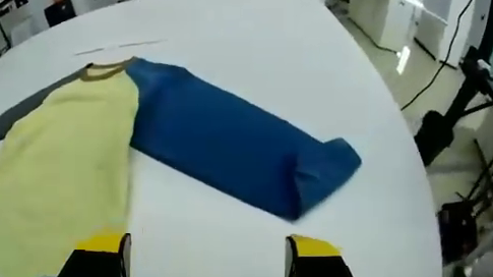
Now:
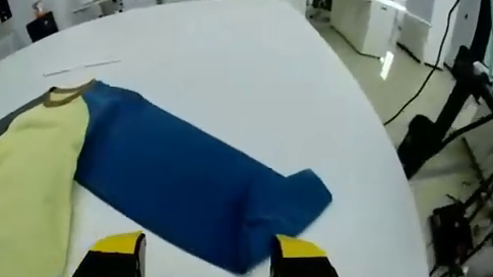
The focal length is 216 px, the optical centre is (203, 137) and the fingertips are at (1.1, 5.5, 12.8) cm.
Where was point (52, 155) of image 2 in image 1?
[103, 124]
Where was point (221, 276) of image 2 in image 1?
[274, 223]
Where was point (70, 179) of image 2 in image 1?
[126, 145]
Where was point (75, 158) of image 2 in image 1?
[131, 125]
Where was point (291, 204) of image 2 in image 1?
[328, 164]
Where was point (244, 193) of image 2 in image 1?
[290, 155]
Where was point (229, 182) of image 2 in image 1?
[276, 145]
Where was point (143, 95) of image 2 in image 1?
[189, 70]
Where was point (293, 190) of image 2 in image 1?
[329, 154]
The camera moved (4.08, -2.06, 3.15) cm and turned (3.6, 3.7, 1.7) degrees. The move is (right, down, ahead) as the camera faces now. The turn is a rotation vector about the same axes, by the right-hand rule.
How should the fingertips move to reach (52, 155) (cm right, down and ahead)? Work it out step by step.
In image 1: (103, 124)
Lens distortion: too large to triangulate
Depth by eye ≈ 23.9 cm
Right of the camera ≈ -20.3 cm
Down from the camera ≈ 2.4 cm
Offset = (right, down, depth) - fingertips = (-20.3, 2.4, 23.9) - (1.1, 5.5, 12.8) = (-21.4, -3.1, 11.1) cm
Between the fingers? no
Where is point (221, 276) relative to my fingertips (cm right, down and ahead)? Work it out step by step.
In image 1: (274, 223)
Lens distortion: too large to triangulate
Depth by eye ≈ 13.7 cm
Right of the camera ≈ 1.3 cm
Down from the camera ≈ 10.4 cm
Offset = (right, down, depth) - fingertips = (1.3, 10.4, 13.7) - (1.1, 5.5, 12.8) = (0.2, 4.9, 0.9) cm
Between the fingers? no
